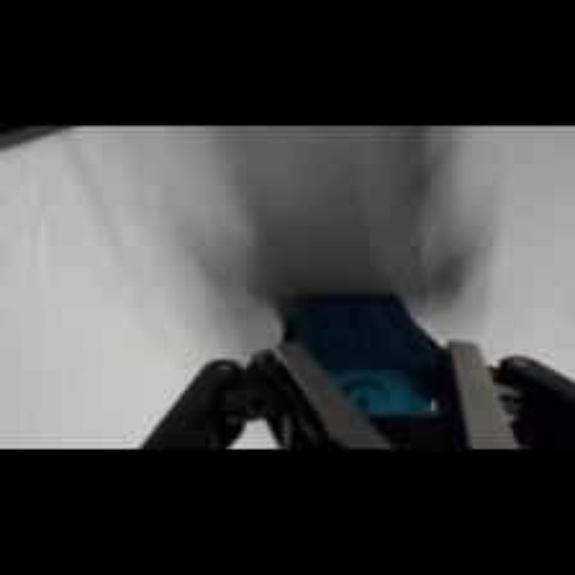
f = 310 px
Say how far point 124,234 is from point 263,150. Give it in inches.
3.1 inches.
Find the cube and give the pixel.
358,355
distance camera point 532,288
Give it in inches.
6.2 inches.
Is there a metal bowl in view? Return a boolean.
False
